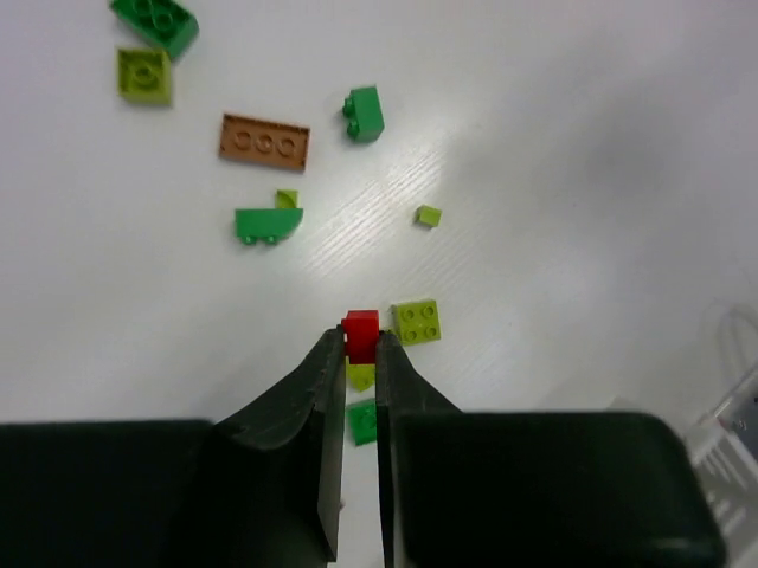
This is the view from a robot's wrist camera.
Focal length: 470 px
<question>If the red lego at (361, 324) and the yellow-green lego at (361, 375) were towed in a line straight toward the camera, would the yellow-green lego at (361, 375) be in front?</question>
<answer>no</answer>
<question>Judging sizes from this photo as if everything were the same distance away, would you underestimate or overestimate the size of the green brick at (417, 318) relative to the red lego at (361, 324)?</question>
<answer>underestimate</answer>
